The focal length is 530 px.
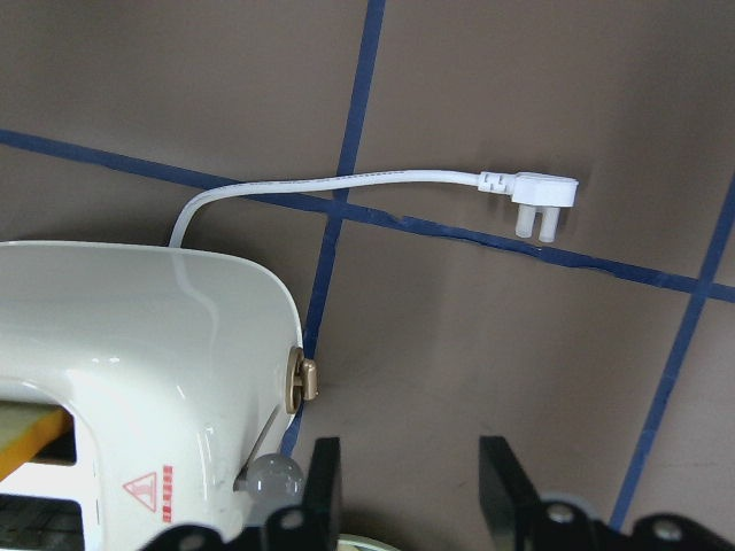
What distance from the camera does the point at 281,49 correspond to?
31.9 centimetres

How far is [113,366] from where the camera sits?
188 mm

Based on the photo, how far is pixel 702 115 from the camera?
315 mm

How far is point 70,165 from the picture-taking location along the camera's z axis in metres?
0.339

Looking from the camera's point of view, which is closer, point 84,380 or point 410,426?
point 84,380

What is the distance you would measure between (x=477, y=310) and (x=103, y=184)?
0.254 meters

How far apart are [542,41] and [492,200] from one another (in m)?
0.096

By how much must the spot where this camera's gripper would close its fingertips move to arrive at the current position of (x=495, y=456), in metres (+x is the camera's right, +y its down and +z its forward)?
(0.021, -0.011, -0.019)

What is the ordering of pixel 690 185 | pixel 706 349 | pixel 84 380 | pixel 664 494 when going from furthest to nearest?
pixel 664 494 → pixel 706 349 → pixel 690 185 → pixel 84 380

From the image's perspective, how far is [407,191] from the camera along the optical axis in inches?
13.09

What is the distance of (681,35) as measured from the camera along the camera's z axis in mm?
307

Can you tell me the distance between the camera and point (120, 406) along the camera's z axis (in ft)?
0.632

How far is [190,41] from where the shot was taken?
1.052ft

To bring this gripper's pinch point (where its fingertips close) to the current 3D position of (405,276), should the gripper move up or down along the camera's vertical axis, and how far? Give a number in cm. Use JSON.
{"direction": "up", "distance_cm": 5.7}

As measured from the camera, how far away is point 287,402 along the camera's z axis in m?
0.291

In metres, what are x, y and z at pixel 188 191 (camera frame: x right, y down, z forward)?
(-0.118, -0.052, 0.339)

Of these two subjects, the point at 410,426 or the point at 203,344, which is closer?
the point at 203,344

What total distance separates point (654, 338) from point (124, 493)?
0.315 metres

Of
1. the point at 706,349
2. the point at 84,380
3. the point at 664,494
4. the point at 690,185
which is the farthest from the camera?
the point at 664,494

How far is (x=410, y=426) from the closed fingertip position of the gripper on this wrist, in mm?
211

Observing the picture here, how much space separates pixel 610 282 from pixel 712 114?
11.6cm

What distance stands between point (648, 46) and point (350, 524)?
0.368 meters

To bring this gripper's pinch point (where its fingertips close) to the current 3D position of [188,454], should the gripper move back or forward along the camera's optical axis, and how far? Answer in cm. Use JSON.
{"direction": "forward", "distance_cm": 3.7}

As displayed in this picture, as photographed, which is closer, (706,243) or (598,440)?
(706,243)

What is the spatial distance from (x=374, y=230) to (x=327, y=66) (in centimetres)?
10.3

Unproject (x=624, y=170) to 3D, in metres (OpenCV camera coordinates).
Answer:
(0.153, -0.062, 0.324)

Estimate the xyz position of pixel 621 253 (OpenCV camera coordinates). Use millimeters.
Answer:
(156, -12, 334)
